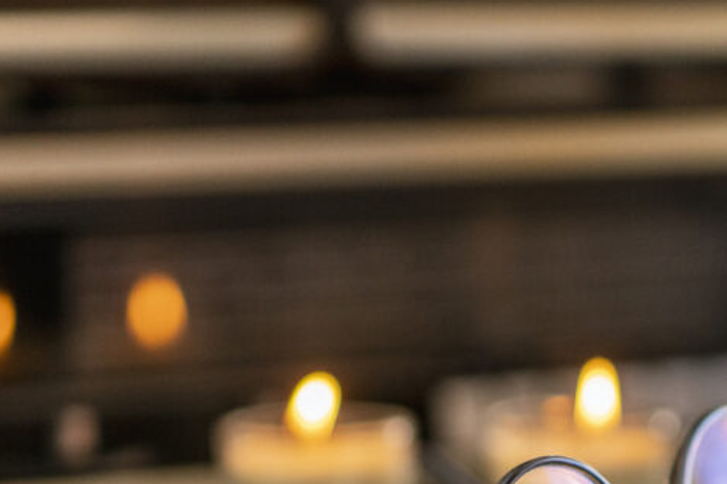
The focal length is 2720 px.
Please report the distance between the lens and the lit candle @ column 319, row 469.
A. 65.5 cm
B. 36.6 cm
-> A. 65.5 cm
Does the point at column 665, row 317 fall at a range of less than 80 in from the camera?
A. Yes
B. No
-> A. Yes
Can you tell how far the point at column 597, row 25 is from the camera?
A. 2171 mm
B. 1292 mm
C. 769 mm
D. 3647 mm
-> C. 769 mm
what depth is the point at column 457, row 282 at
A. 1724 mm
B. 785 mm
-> B. 785 mm
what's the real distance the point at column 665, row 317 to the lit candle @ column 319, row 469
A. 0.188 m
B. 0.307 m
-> A. 0.188 m
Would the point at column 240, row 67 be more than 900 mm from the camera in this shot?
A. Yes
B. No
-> B. No
